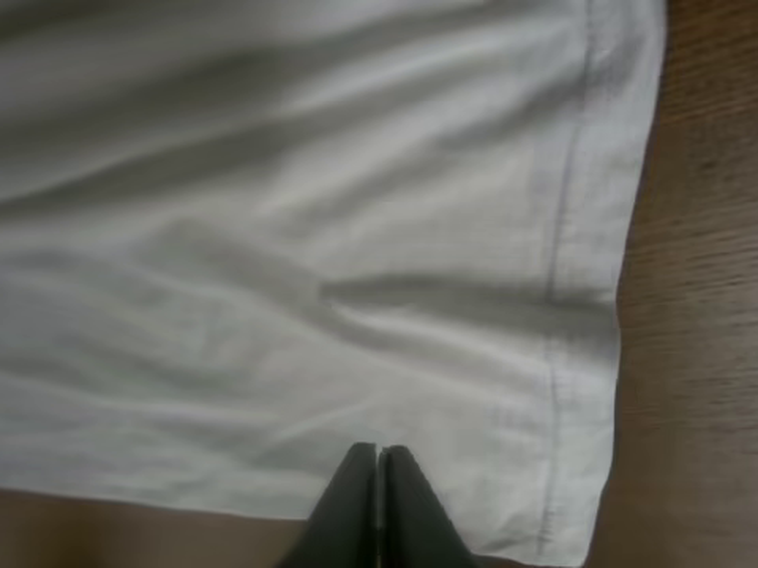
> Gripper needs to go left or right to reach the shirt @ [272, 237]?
left
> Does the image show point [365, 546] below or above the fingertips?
below
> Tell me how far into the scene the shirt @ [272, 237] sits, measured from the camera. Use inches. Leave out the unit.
7.2
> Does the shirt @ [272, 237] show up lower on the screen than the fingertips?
no
